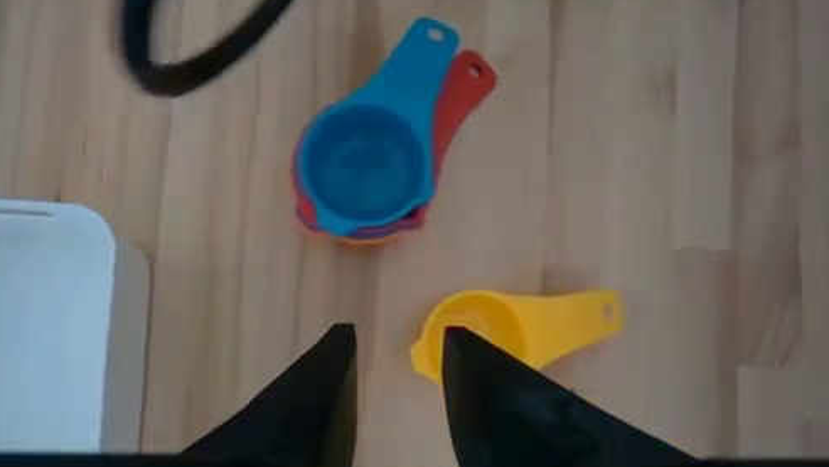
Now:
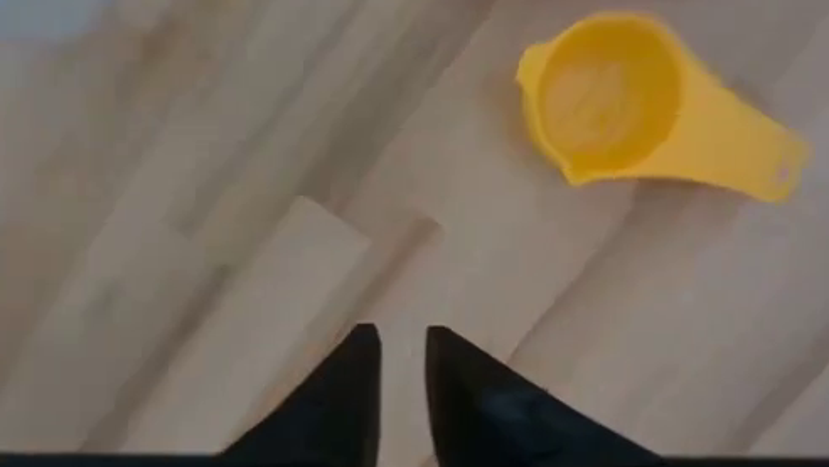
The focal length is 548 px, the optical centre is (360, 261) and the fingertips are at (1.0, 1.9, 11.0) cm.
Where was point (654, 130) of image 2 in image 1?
[517, 341]
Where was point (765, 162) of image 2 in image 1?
[595, 316]
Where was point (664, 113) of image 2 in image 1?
[516, 328]
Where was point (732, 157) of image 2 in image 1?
[572, 329]
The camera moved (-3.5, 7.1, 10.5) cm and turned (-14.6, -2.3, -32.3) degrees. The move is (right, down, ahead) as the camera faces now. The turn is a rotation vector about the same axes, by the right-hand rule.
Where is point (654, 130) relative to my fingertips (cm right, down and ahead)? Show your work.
Match in image 1: (517, 341)
Lens distortion: small
Corrected for the turn = (517, 341) rotated by (14.6, 2.3, 32.3) degrees = (508, 285)
Parallax in y = 285 - 130 = 155 px
Pixels from centre = 285 - 261 = 24 px
Depth = (focal length * move down - pixels from centre * move ahead) / parallax = (548 * 7.1 - 24 * 10.5) / 155 = (3890.8 - 252) / 155 = 3638.8 / 155 = 23.5 cm
Right of the camera = (x - centre x) * depth / focal length = (654 - 360) * 23.5 / 548 = 12.6 cm
Down from the camera = (y - centre y) * depth / focal length = (130 - 261) * 23.5 / 548 = -5.6 cm
From the fingertips = (right, down, depth) - fingertips = (12.6, -5.6, 23.5) - (1.0, 1.9, 11.0) = (11.6, -7.5, 12.5) cm
Would the fingertips close on that exact spot? no
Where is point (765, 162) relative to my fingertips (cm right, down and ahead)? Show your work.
Match in image 1: (595, 316)
Lens distortion: small
Corrected for the turn = (595, 316) rotated by (14.6, 2.3, 32.3) degrees = (587, 306)
Parallax in x = 587 - 765 = -178 px
Pixels from centre = 587 - 360 = 227 px
Depth = (focal length * move right - pixels from centre * move ahead) / parallax = (548 * (-3.5) - 227 * 10.5) / (-178) = (-1918 - 2383.5) / (-178) = -4301.5 / (-178) = 24.2 cm
Right of the camera ≈ 18.2 cm
Down from the camera ≈ -4.4 cm
From the fingertips = (right, down, depth) - fingertips = (18.2, -4.4, 24.2) - (1.0, 1.9, 11.0) = (17.2, -6.3, 13.2) cm
Would the fingertips close on that exact spot? no
